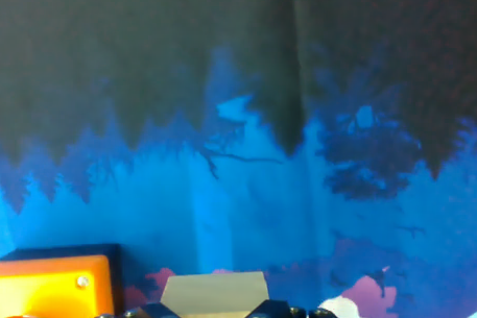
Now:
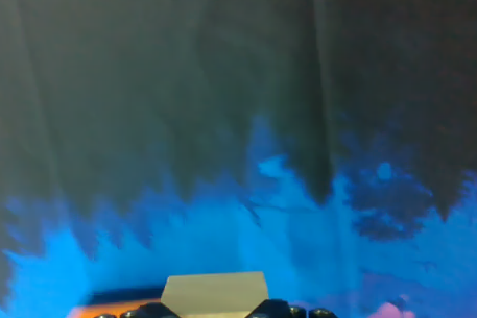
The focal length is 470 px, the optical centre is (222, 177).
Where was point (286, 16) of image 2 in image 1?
out of view
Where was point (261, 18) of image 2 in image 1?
out of view
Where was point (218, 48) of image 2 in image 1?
out of view
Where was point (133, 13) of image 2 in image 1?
out of view
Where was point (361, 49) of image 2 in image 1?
out of view
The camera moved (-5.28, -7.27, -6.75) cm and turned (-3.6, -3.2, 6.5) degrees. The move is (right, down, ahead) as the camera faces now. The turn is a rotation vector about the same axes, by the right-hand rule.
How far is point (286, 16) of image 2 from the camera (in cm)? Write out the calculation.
Same point in image 1: out of view, so can't triangulate
Estimated depth ≈ 35.8 cm
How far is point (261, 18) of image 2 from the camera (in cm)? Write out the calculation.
Same point in image 1: out of view, so can't triangulate
Estimated depth ≈ 35.9 cm
